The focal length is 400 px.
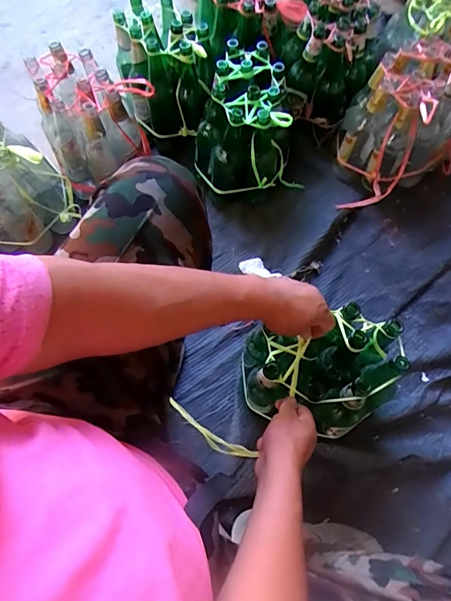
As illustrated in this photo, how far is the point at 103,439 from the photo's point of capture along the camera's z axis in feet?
1.160

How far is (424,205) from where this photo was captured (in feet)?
3.105

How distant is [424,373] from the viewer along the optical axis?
0.834 meters

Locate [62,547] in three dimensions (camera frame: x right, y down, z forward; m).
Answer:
(-0.097, 0.147, 0.242)

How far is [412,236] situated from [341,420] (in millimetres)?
500

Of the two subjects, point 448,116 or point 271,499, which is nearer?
point 271,499

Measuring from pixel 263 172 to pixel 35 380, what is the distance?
0.664m

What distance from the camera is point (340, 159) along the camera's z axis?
0.948 m

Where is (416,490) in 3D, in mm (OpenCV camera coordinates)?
(366, 364, 769)

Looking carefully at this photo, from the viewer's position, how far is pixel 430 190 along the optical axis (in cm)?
95.3

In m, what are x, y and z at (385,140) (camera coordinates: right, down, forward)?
(0.338, -0.338, 0.825)

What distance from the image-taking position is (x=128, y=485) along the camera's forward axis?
1.012 ft

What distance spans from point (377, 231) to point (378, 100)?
29.0cm

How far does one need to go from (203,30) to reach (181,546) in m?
0.959

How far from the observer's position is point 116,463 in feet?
1.075

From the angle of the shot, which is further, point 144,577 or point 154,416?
point 154,416

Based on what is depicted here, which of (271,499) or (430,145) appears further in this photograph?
(430,145)

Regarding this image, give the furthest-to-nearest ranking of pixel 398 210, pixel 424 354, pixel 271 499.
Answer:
1. pixel 398 210
2. pixel 424 354
3. pixel 271 499

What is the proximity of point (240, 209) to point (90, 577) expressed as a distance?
85.9 cm

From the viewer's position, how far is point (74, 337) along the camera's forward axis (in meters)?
0.353

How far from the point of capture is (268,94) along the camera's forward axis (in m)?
0.804

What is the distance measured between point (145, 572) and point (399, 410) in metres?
0.676

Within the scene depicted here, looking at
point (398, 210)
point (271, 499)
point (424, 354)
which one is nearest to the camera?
point (271, 499)
